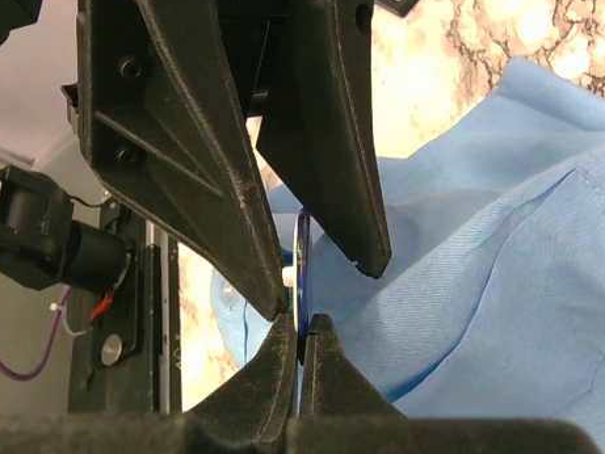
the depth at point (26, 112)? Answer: ~73 cm
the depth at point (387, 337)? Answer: ~17 cm
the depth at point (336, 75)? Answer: ~16 cm
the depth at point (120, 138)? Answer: ~17 cm
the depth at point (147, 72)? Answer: ~16 cm
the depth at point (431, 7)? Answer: ~41 cm
